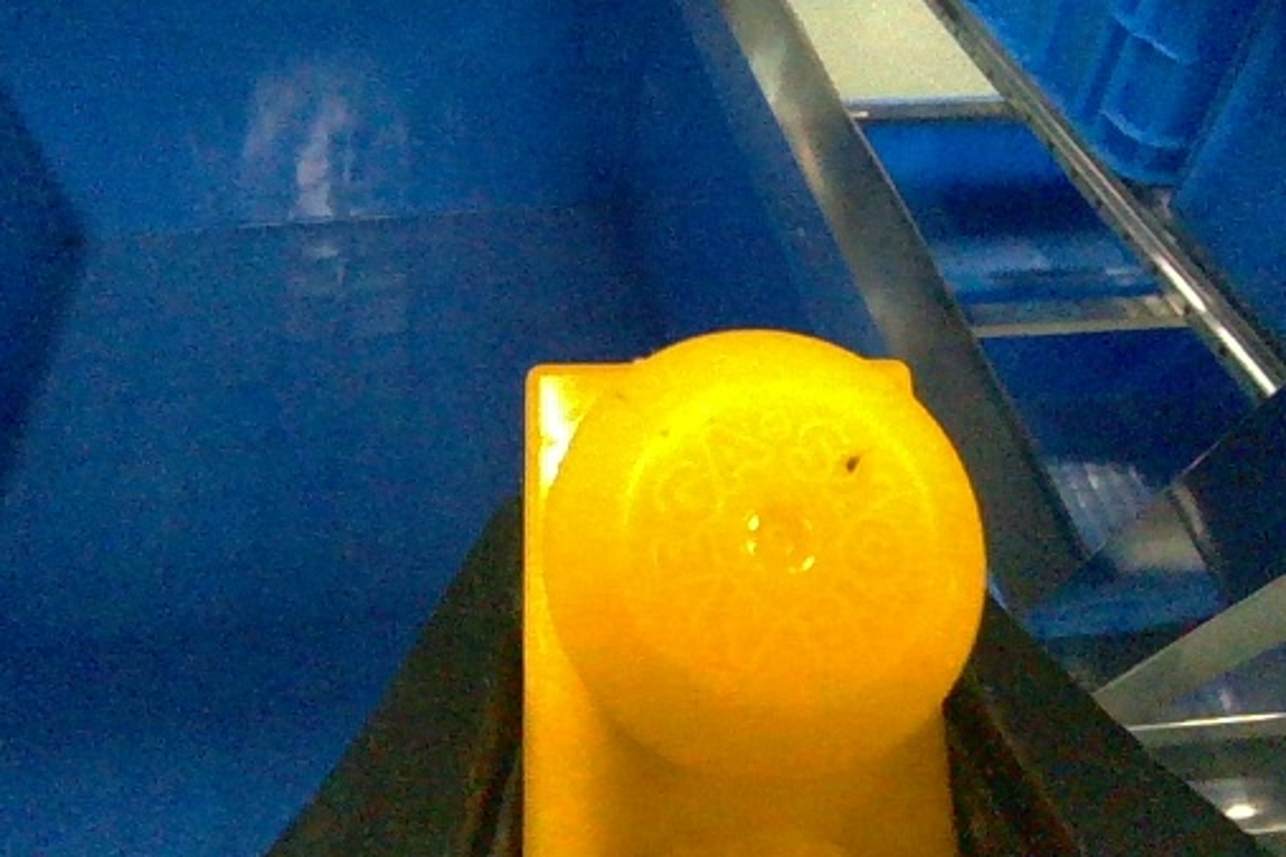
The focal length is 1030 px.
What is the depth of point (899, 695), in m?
0.063
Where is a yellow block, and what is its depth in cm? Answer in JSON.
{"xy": [757, 589], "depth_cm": 6.2}
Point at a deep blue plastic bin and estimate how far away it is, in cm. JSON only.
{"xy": [1284, 186], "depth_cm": 51.7}
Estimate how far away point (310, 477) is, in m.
0.450
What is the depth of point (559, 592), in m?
0.067
